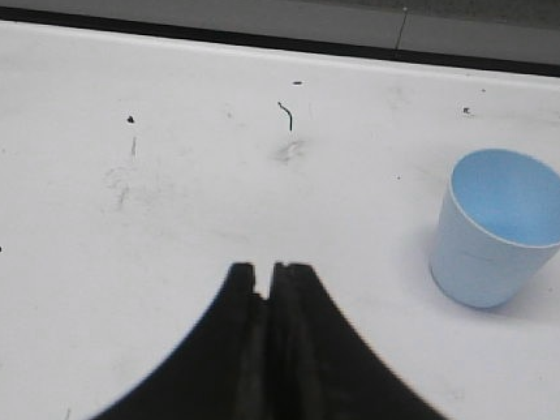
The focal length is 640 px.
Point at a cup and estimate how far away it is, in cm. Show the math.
Pixel: (509, 211)
Edges: (435, 278), (548, 165)
Span in pixels = sqrt((548 - 435)^2 + (278 - 165)^2) = 160 px
Physical span: about 10.0 cm
Distance from the camera = focal length * physical span / span in pixels = 640 * 10.0 / 160 = 40.0 cm
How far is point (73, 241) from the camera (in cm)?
42.1
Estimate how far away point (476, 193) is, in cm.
42.7
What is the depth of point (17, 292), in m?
0.392
